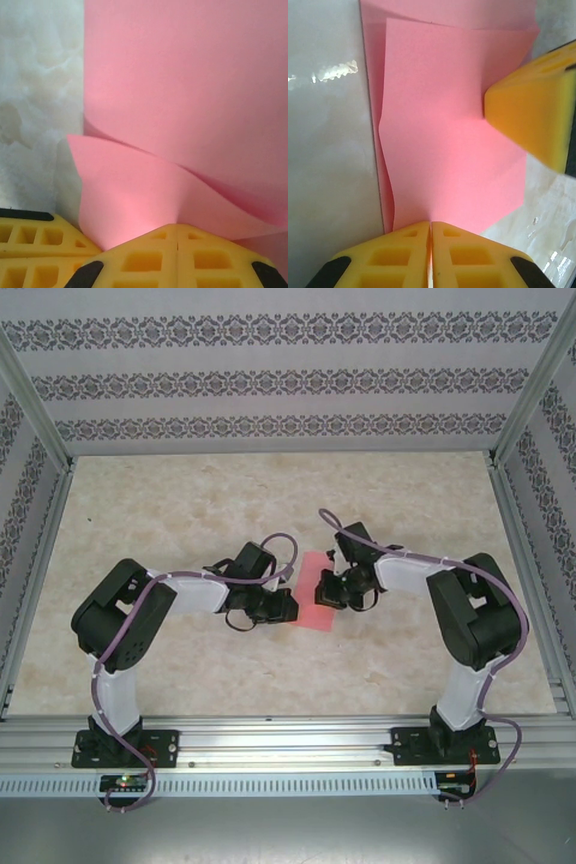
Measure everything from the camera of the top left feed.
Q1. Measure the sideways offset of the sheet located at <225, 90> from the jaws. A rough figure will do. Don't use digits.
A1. right: thirteen millimetres

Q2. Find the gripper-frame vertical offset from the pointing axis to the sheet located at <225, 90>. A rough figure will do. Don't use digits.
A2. up: fifty-eight millimetres

